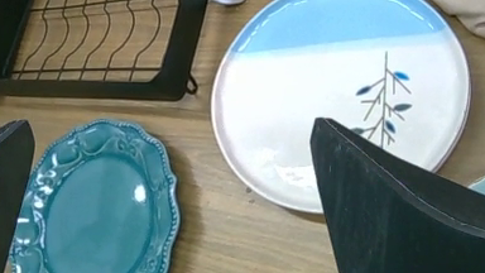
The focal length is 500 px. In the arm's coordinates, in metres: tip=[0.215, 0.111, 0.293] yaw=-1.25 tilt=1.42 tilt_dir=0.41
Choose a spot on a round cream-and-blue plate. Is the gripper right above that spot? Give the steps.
Round cream-and-blue plate: pixel (353, 51)
Where the gripper would land: (362, 258)
Error right in the picture ≈ 0.022 m
Error up in the picture ≈ 0.164 m
Picture right, in the arm's axes = (cos(yaw), sin(yaw)) = (cos(-1.25), sin(-1.25)) = (0.315, -0.949)
Picture up, in the arm's axes = (-sin(yaw), cos(yaw)) = (0.949, 0.315)
Move = error right · picture right + error up · picture up = 0.022 · (0.315, -0.949) + 0.164 · (0.949, 0.315) = (0.163, 0.031) m
Target = tip + move = (0.215, 0.111) + (0.163, 0.031) = (0.378, 0.142) m
Distance to move = √(0.163² + 0.031²) = 0.166 m
Lined up (within 0.02 m)? 0.166 ≥ 0.02, so no
